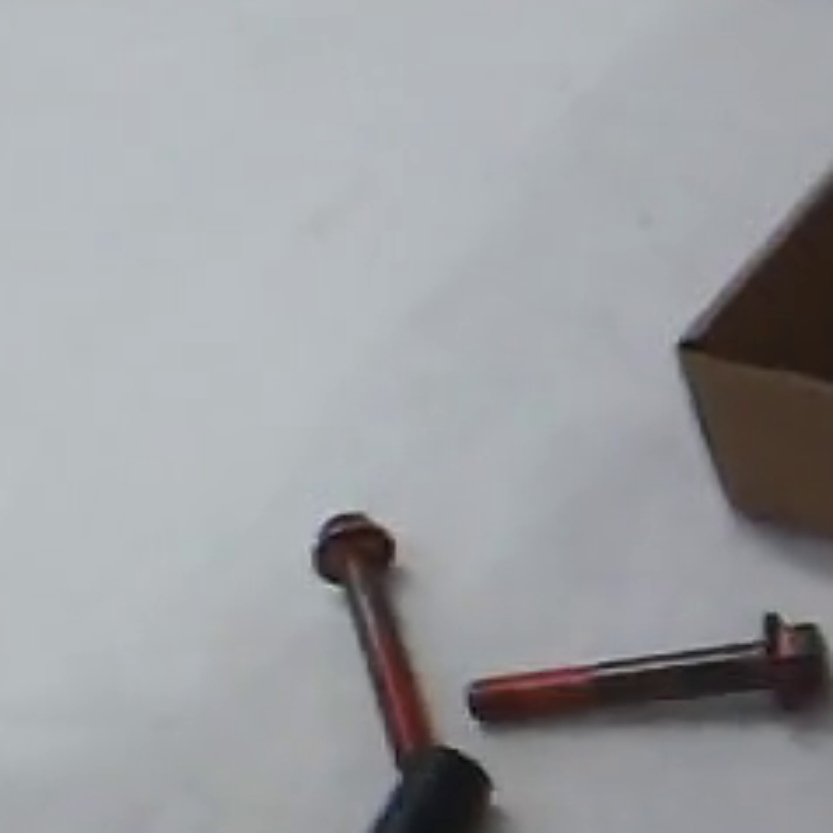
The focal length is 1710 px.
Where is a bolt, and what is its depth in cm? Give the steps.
Pixel: (789, 670)
Edges: (493, 675), (829, 659)
Apparent span = √((829 - 493)² + (675 - 659)²) = 336 px
Real span ≈ 6.8 cm
Distance from the camera = focal length · real span / apparent span = 1710 · 6.8 / 336 = 34.6 cm
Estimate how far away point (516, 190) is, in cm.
48.9
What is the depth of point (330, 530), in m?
0.41
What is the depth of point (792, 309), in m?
0.37
